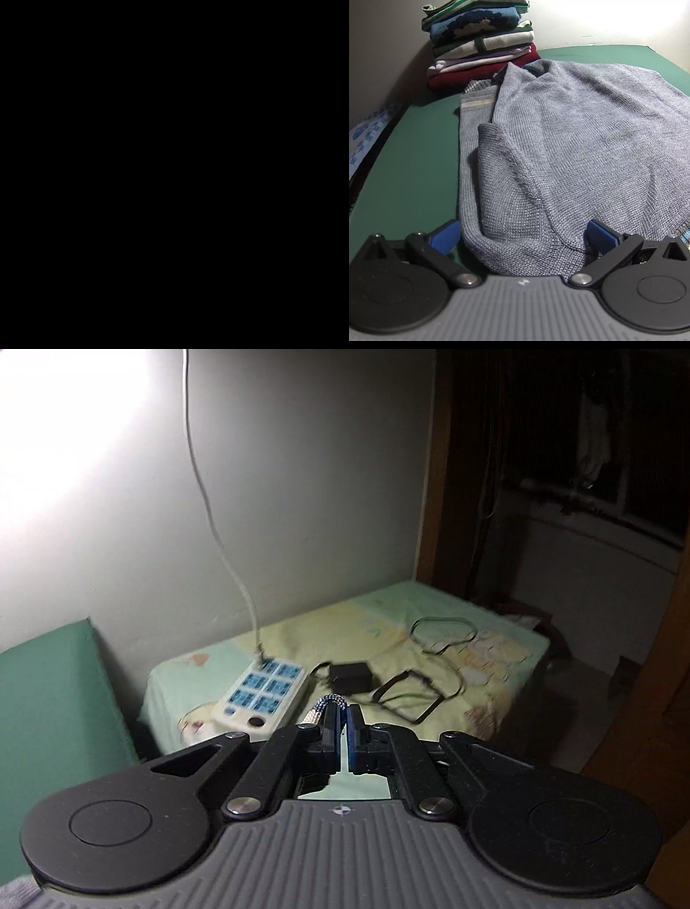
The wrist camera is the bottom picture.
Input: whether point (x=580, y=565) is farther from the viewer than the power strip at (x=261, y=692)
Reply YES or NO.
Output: YES
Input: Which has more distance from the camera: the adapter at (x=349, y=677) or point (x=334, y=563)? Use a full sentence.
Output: Given point (x=334, y=563) and the adapter at (x=349, y=677), the farther one from the lens is point (x=334, y=563).
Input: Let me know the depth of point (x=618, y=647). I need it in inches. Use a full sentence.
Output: Seen from the camera, point (x=618, y=647) lies at a depth of 61.5 inches.
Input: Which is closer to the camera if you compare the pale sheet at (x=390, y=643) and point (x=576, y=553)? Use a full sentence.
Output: Comparing how far the pale sheet at (x=390, y=643) and point (x=576, y=553) are from the camera, the nearer is the pale sheet at (x=390, y=643).
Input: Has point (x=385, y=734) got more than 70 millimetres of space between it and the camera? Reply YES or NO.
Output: YES
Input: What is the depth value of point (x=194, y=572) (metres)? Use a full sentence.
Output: The estimated depth of point (x=194, y=572) from the camera is 0.564 metres.
